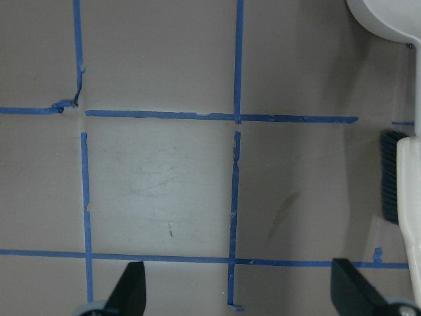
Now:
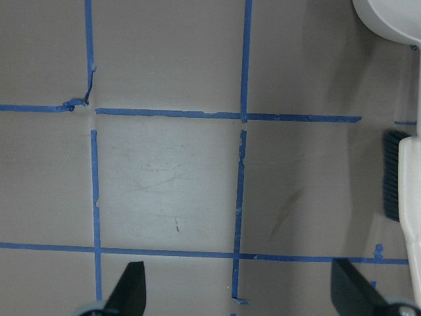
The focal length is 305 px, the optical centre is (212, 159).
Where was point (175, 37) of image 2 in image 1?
[166, 37]
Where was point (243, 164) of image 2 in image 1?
[238, 166]
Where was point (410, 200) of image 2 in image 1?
[409, 202]
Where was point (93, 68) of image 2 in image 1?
[82, 69]
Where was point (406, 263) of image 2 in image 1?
[406, 267]
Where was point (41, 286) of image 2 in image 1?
[31, 293]
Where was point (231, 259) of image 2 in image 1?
[226, 264]
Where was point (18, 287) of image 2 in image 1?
[7, 295]
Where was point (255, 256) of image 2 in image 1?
[251, 261]
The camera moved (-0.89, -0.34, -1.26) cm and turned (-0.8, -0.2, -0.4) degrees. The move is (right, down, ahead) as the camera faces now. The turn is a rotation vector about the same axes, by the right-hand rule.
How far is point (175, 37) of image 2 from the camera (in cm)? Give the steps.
Same point in image 1: (166, 37)
Lens distortion: small
Corrected for the turn = (166, 37) rotated by (0.8, 0.2, 0.4) degrees = (168, 32)
Disparity in x = 168 - 175 = -7 px, too small to triangulate
Estimated depth ≈ 46.4 cm
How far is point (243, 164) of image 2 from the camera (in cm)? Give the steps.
Same point in image 1: (238, 166)
Lens distortion: small
Corrected for the turn = (238, 166) rotated by (0.8, 0.2, 0.4) degrees = (239, 162)
Disparity in x = 239 - 243 = -4 px, too small to triangulate
Estimated depth ≈ 49.8 cm
